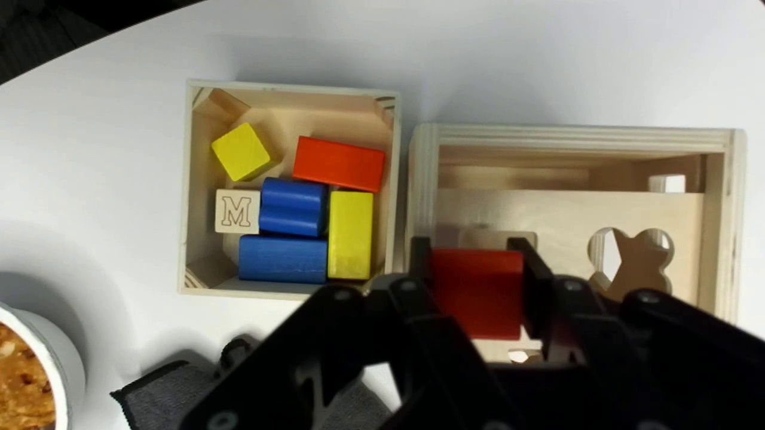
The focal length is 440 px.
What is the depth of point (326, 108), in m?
0.312
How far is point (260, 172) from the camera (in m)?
0.316
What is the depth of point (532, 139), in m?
0.186
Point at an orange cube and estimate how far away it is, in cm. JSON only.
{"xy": [477, 299], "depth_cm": 14.9}
